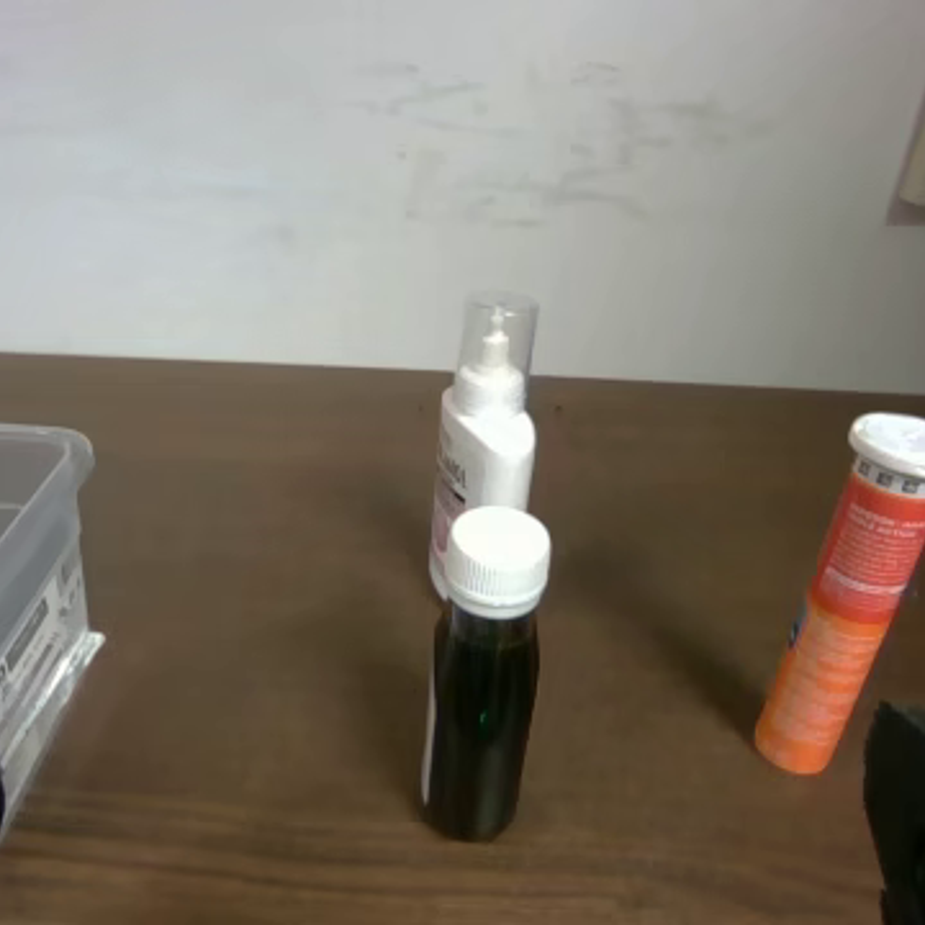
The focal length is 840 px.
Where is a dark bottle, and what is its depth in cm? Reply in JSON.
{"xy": [484, 695], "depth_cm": 24.7}
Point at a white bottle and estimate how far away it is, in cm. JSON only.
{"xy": [489, 435], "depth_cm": 33.7}
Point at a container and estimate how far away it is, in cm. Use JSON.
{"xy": [910, 461], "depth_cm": 24.5}
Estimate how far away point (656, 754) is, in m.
0.315
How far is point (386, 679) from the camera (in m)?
0.345
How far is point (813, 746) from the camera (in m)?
0.305
